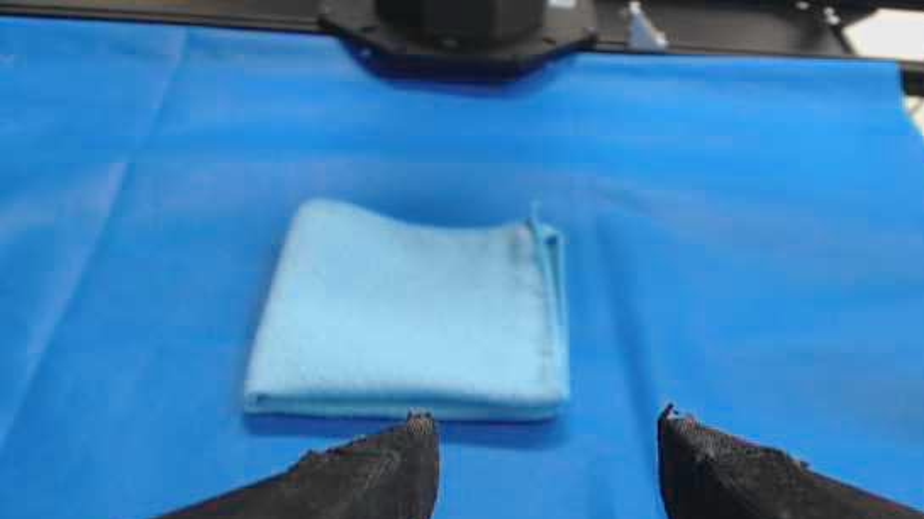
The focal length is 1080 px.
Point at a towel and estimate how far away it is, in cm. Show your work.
Location: (394, 318)
Endpoints: (264, 306), (566, 315)
Span in the image = √((566 - 264)² + (315 - 306)²) = 302 px
Physical span ≈ 14.6 cm
Distance from the camera = focal length · physical span / span in the image = 1080 · 14.6 / 302 = 52.2 cm
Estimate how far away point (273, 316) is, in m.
0.511
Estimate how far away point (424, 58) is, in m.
0.739
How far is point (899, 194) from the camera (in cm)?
67.6
